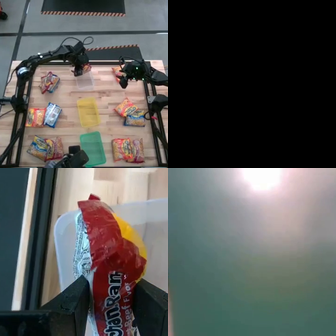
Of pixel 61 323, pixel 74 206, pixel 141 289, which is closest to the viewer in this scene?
pixel 61 323

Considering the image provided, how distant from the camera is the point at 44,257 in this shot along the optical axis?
213mm

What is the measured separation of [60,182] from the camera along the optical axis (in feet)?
0.717

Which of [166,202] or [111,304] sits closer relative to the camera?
[111,304]

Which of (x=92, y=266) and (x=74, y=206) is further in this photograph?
(x=74, y=206)

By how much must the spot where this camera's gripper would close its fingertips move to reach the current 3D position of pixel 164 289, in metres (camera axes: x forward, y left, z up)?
(0.080, -0.086, -0.028)

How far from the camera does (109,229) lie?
0.273ft

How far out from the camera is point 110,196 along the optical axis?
20.6 cm

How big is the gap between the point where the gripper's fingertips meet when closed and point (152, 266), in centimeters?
11.0

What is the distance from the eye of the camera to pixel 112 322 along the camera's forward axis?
3.51 inches

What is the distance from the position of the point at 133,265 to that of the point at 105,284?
0.059 feet

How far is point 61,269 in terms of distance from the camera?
210 millimetres

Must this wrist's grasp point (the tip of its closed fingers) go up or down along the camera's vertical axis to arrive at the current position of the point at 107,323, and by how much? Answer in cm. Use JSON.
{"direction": "down", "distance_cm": 2.3}

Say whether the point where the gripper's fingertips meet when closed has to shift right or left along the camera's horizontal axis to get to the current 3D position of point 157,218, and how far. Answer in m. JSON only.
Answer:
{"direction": "right", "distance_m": 0.079}

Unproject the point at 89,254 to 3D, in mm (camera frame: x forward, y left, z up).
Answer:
(83, -3, -1)

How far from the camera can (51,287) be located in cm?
21.2

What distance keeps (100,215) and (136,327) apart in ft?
0.245

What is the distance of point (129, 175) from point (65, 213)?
0.101 m

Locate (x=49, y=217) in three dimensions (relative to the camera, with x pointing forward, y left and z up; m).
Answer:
(0.215, 0.048, 0.048)

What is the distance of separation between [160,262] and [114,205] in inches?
3.84

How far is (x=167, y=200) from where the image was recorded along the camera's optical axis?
19.3 cm

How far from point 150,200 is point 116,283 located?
6.36 inches

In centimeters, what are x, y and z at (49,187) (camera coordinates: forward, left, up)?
(21.0, 4.6, 8.7)

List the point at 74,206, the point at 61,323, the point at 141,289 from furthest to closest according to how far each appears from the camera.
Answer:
the point at 74,206 > the point at 141,289 > the point at 61,323

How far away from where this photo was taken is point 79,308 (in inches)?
2.70

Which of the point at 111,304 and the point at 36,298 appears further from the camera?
the point at 36,298

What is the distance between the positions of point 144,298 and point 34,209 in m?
0.183
